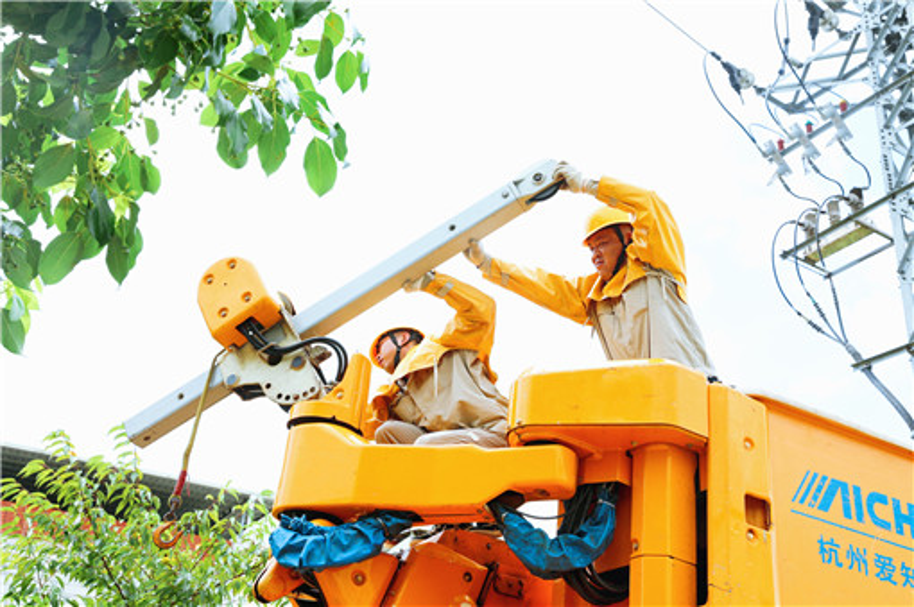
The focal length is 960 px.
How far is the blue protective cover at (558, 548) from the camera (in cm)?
278.3
